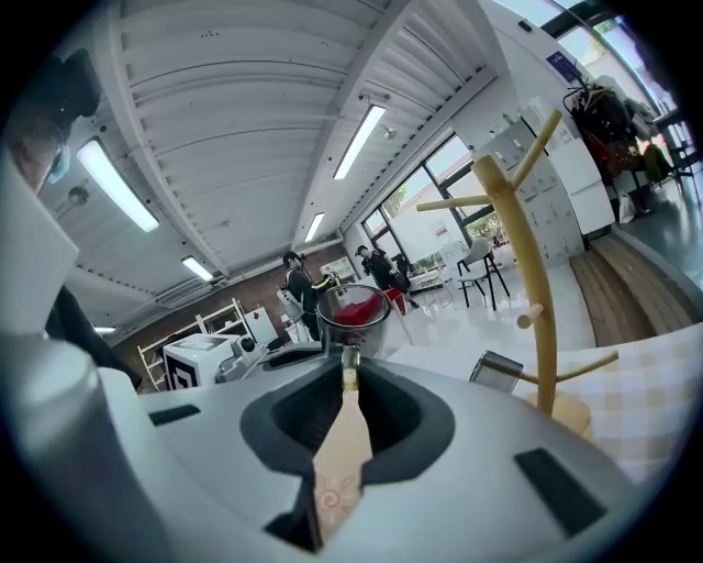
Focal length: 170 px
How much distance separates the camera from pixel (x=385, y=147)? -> 2.49 m
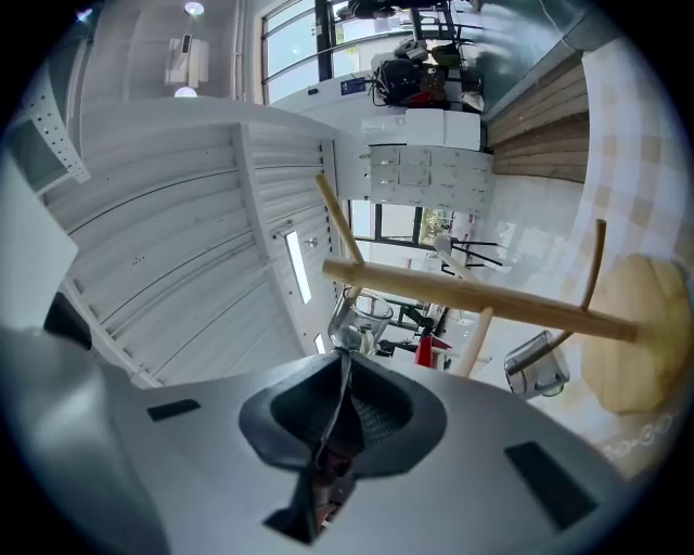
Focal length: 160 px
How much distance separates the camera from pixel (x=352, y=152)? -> 2.63 m
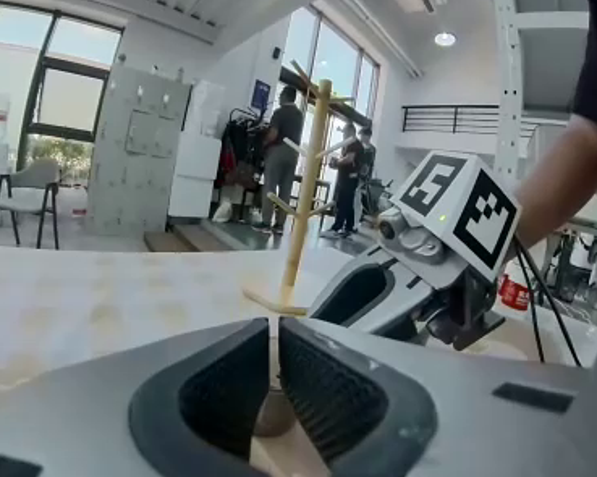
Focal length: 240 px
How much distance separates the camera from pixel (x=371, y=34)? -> 4.65 m
